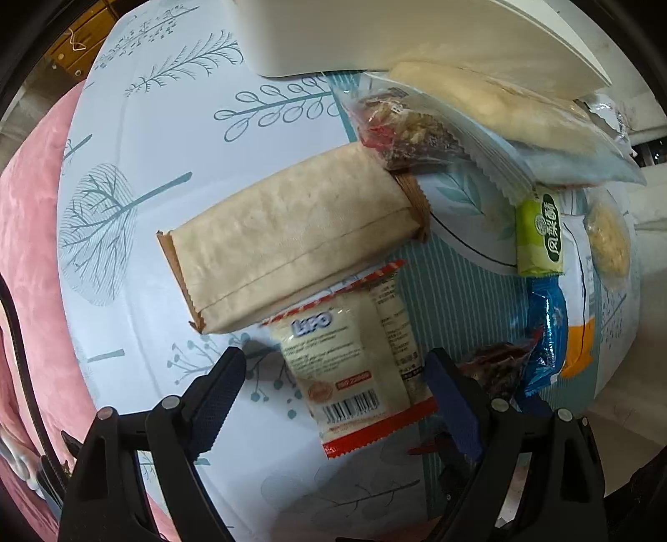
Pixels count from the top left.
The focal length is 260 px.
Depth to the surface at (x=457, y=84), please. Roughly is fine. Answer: approx. 72 mm
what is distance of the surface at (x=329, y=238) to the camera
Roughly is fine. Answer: approx. 106 mm
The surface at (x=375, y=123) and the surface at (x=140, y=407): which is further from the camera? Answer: the surface at (x=140, y=407)
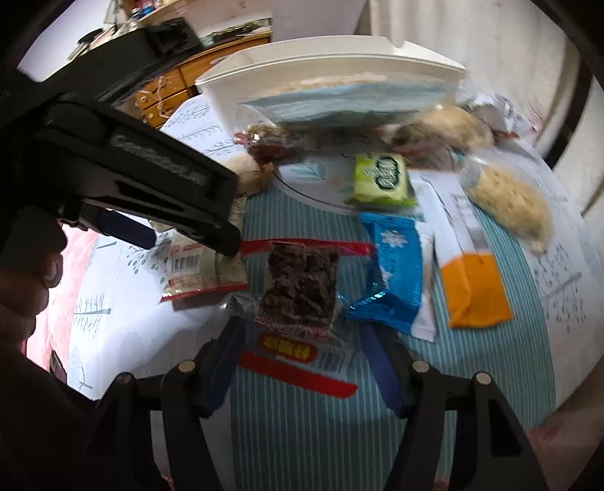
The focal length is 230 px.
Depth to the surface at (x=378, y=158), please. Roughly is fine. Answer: approx. 166 mm
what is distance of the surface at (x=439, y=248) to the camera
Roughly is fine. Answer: approx. 129 mm
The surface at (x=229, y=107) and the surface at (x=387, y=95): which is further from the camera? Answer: the surface at (x=229, y=107)
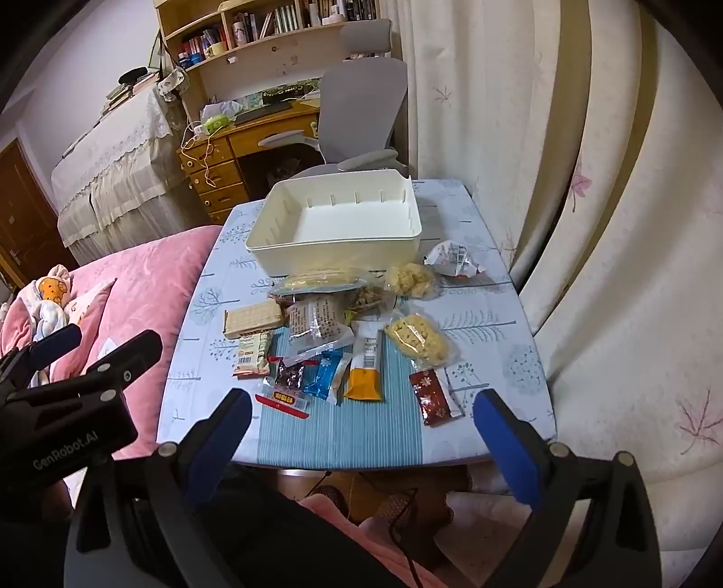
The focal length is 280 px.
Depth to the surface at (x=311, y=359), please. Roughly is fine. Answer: approx. 392 mm
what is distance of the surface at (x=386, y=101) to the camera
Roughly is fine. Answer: approx. 762 mm
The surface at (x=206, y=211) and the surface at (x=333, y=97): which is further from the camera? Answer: the surface at (x=206, y=211)
